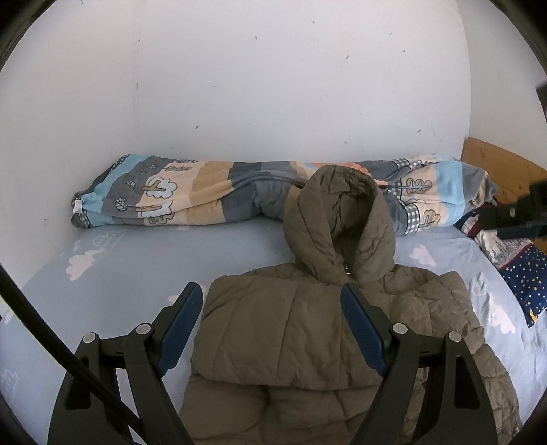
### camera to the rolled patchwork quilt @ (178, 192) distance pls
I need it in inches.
23.7 inches.

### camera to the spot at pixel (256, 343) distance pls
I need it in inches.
8.7 inches.

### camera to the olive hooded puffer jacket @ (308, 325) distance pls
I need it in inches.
9.6 inches.

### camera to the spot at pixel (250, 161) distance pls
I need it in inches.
39.5 inches.

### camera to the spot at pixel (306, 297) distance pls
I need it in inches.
11.5 inches.

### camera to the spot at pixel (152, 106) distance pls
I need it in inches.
33.4 inches.

